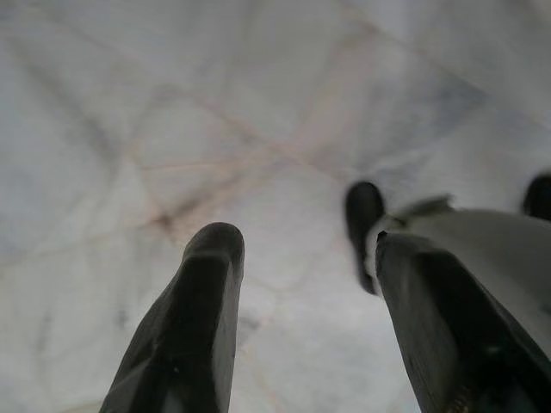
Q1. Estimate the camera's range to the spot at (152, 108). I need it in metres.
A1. Depth: 0.624 m.

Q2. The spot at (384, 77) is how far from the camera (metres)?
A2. Somewhere near 0.582 m.

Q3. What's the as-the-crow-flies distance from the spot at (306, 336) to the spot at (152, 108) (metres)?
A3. roughly 0.506 m

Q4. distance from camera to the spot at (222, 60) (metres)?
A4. I'd estimate 0.600 m.

